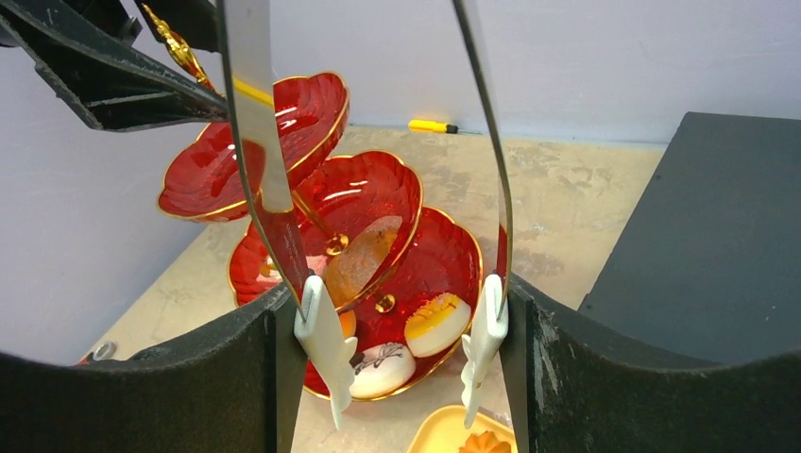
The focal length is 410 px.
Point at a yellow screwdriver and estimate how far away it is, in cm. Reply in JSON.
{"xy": [418, 125], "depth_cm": 67.9}
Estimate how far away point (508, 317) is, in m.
0.12
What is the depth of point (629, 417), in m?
0.06
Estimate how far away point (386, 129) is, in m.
0.72
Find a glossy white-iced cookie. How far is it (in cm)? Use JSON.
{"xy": [382, 363], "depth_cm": 35.1}
